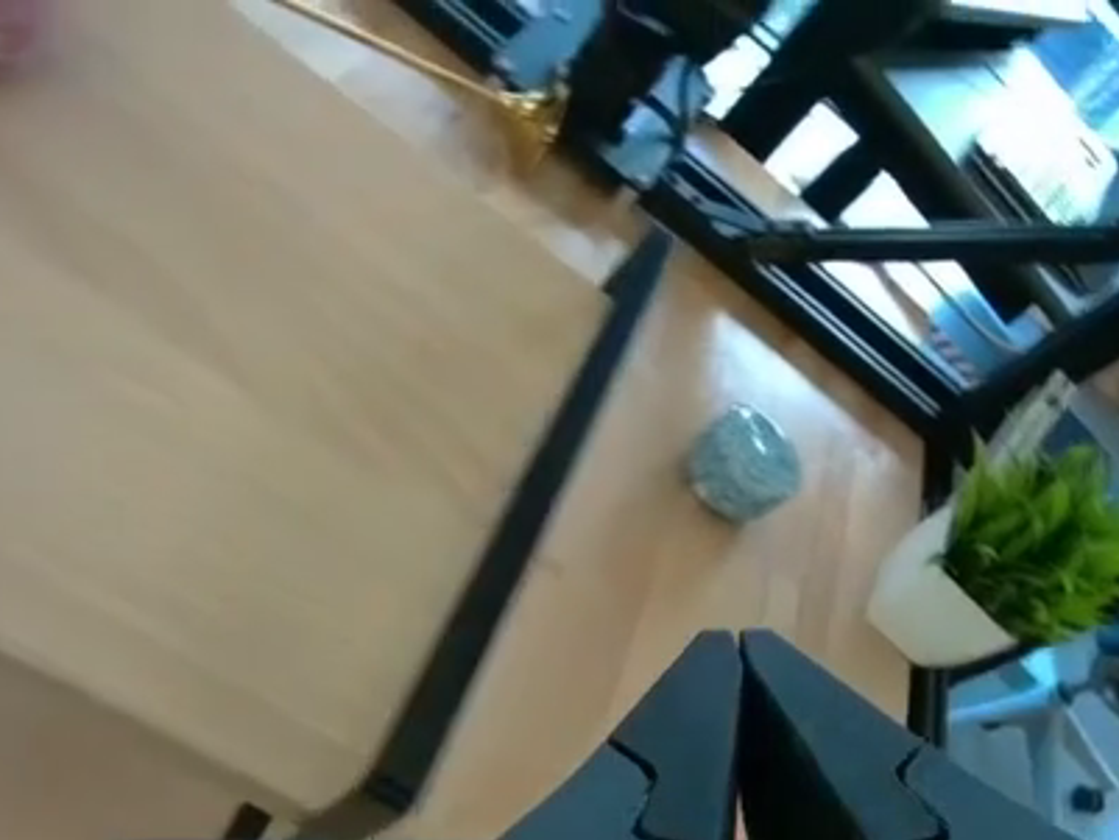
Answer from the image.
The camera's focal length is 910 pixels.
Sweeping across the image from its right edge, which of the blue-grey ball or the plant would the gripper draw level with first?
the plant

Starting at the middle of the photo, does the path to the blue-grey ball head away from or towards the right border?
towards

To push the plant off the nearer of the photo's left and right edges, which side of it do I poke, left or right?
left

